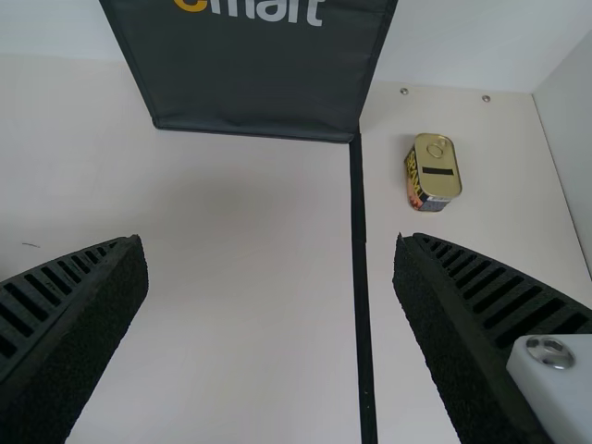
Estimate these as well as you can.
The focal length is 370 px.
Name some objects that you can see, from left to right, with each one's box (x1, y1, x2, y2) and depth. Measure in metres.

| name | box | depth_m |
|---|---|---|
| black emart bag | [100, 0, 397, 142] | 0.427 |
| gold rectangular tin can | [405, 133, 462, 212] | 0.469 |

